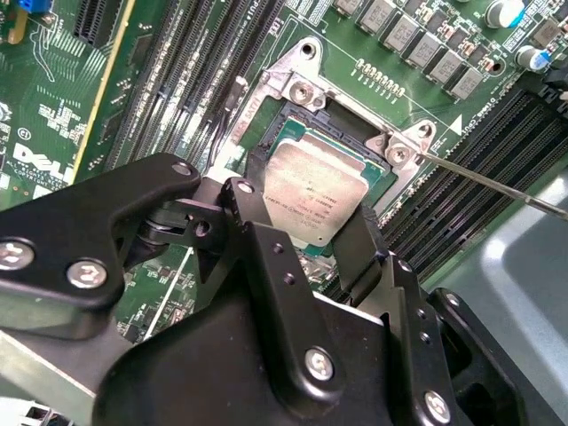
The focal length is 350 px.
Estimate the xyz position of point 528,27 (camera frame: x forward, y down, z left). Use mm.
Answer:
(121, -64, -85)

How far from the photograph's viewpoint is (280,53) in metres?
0.126

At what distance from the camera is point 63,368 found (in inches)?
2.20

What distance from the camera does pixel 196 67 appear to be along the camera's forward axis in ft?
0.419

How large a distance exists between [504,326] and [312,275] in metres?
0.085

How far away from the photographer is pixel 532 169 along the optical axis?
0.145m

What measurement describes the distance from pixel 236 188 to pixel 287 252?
34mm

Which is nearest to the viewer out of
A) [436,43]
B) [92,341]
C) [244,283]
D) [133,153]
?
[92,341]

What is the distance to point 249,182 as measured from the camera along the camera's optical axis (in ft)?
0.398

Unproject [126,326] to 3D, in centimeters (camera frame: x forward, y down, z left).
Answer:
(20.4, 6.8, 9.1)

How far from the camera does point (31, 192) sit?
0.518 ft

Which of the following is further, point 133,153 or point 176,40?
point 133,153

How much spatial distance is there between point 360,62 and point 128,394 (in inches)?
4.79

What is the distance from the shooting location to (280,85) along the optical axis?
0.424 ft

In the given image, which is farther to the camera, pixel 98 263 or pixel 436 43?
pixel 436 43

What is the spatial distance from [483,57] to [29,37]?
0.536 ft

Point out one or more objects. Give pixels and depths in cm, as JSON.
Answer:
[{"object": "cpu", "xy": [317, 190], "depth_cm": 14.7}, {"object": "thin metal locking lever", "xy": [495, 185], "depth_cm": 10.4}]

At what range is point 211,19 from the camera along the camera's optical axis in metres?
0.120
